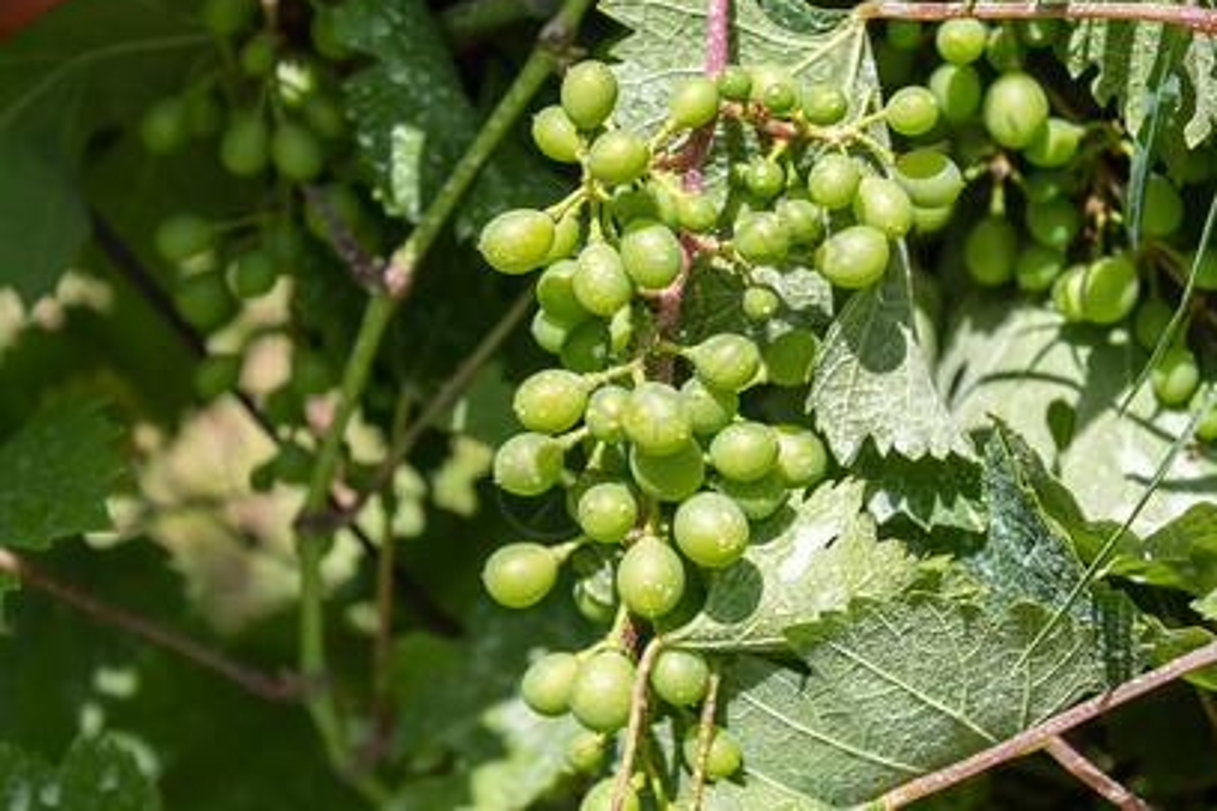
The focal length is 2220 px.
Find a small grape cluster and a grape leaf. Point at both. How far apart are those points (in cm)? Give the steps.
Small grape cluster: pixel (624, 356), depth: about 36.1 cm
Grape leaf: pixel (1078, 409), depth: about 42.0 cm
Difference in the image plane: about 8.5 cm
Depth difference = 42.0 - 36.1 = 5.9 cm
Straight-line distance = sqrt(difference in the image plane^2 + depth difference^2) = sqrt(8.5^2 + 5.9^2) = 10.3 cm
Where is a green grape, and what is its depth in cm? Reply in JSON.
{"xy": [651, 576], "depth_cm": 34.8}
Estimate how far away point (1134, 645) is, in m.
0.37
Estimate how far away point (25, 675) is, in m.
0.55
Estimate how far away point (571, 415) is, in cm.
35.5
